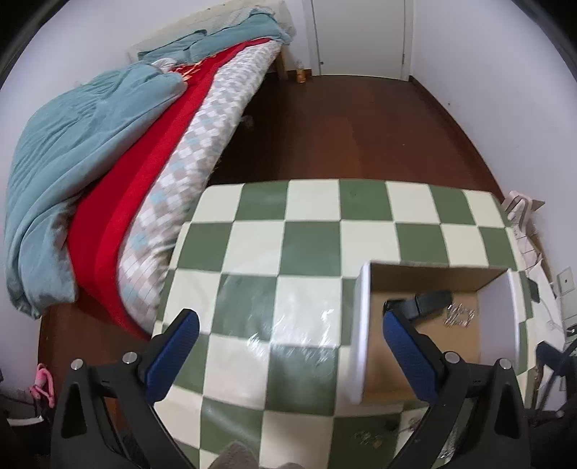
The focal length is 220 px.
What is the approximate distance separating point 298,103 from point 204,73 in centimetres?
85.3

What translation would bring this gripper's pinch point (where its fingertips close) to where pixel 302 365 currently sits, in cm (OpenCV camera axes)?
(1.3, 9.5, 8.3)

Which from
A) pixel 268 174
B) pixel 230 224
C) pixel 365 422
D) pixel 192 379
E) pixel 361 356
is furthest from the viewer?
pixel 268 174

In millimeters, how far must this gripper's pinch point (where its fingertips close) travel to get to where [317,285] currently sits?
130

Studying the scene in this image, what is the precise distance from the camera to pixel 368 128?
110.4cm

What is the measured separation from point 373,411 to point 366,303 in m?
0.14

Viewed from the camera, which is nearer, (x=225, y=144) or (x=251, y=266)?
(x=251, y=266)

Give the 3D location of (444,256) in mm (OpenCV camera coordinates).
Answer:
(208, 15, 247)

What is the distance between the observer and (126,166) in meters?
0.38

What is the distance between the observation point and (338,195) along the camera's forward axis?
1.035 ft

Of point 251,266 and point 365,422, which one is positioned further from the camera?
point 251,266

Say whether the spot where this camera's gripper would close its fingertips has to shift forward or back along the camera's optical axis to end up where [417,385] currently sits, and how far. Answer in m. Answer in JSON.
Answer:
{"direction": "back", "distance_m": 0.066}

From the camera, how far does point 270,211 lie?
317 millimetres

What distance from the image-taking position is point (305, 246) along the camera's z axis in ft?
0.93

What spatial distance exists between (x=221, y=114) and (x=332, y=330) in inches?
23.72

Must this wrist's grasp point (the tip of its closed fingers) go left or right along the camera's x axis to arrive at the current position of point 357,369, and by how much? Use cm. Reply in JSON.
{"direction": "right", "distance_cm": 5.1}

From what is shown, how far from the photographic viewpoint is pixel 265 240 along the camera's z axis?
0.30 metres

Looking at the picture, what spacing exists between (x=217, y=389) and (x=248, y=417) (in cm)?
4.9

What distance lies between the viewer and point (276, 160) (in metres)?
1.04

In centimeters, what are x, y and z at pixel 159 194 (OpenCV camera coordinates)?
(-24.5, -9.5, 35.4)

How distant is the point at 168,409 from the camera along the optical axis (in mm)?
193

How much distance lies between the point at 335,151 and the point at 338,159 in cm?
6.5

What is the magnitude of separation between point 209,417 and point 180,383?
0.188 feet

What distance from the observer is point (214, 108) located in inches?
20.69

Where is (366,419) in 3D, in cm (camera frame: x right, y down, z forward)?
(8.1, 18.7, 17.2)

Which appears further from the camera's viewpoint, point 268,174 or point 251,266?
point 268,174

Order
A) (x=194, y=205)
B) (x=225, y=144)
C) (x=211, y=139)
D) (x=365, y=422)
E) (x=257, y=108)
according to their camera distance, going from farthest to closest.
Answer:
(x=257, y=108)
(x=225, y=144)
(x=211, y=139)
(x=194, y=205)
(x=365, y=422)
